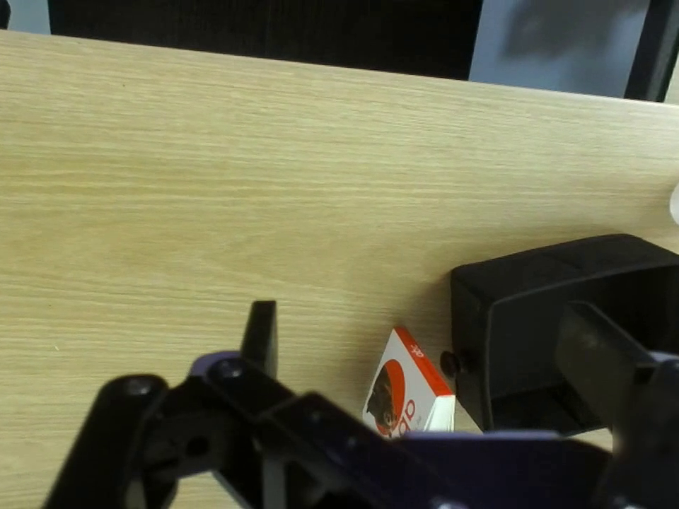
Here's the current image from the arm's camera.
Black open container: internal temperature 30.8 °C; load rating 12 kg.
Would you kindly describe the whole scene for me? A pale wood-grain surface fills most of the view, with a black open container on the right and a small red and white carton beside it. Dark gripper parts reach in from the bottom, and part of a white object shows at the right edge. Beyond the far edge of the surface there are dark and bluish-grey areas.
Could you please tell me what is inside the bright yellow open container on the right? The container is black, and it looks empty.
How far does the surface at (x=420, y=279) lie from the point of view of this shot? Roughly 43.5 centimeters.
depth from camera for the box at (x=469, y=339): Roughly 40.7 centimeters.
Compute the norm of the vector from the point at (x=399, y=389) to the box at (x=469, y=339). Roughly 6.8 centimeters.
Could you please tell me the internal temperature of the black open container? The internal temperature of the black open container is 30.8 °C.
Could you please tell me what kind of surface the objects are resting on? A light wood-grain tabletop.
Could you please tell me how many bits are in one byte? Eight bits.
